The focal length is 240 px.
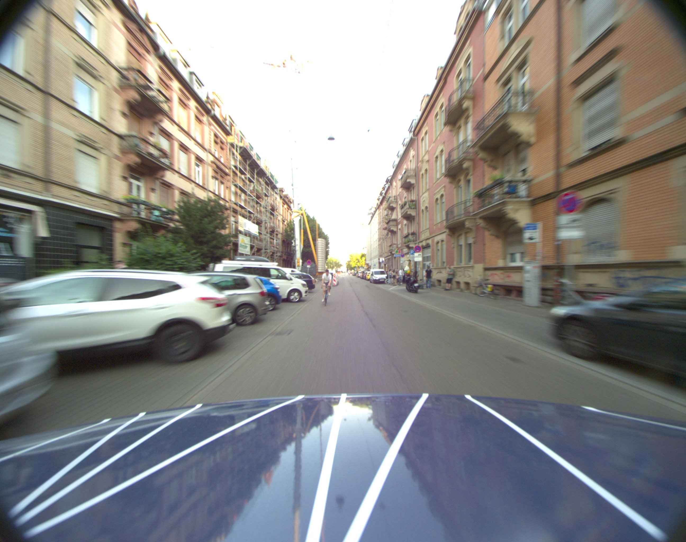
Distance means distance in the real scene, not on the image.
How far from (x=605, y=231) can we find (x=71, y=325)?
1256 cm

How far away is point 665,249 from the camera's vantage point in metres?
5.76

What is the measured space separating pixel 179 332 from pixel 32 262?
35.7 feet

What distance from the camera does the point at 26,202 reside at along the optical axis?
9321mm

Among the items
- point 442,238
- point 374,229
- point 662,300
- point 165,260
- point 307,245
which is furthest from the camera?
point 374,229

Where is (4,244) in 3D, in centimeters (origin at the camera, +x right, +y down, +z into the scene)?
(-1459, -123, 1033)

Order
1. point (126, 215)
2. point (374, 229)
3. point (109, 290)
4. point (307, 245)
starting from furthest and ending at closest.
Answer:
point (374, 229) > point (307, 245) > point (126, 215) > point (109, 290)

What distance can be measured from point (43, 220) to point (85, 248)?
6.84 ft

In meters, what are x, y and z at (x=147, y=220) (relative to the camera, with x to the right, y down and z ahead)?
(-11.27, -3.02, 13.80)

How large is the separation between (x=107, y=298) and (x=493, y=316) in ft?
32.6

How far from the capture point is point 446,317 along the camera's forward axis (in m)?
8.25

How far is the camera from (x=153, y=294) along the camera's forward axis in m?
4.04

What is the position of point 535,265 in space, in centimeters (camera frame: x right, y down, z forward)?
(701, -31, 885)

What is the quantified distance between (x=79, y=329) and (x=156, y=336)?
922mm

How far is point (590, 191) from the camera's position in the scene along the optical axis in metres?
7.53

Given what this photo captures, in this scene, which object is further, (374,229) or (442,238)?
(374,229)

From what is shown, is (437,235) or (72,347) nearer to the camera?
(72,347)

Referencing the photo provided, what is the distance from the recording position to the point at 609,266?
23.6 ft

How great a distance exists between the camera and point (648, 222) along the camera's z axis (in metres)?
6.07

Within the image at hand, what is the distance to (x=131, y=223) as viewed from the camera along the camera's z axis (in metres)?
13.1

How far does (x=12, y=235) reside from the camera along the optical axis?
34.3 ft

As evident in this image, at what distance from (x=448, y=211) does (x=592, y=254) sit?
29.0ft

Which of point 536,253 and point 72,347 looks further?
point 536,253
